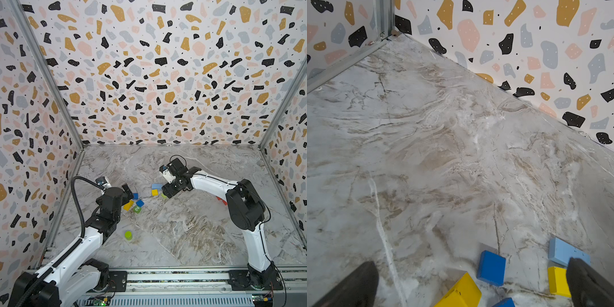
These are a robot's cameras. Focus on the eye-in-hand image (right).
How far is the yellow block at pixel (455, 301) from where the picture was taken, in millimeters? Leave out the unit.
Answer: 190
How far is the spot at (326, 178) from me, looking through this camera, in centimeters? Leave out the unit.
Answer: 25.4
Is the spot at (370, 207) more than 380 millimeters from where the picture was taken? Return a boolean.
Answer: False
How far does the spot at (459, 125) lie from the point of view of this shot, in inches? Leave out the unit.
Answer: 14.6
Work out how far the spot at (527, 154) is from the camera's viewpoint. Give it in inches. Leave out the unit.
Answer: 15.0
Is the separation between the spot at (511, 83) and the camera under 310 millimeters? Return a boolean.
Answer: False
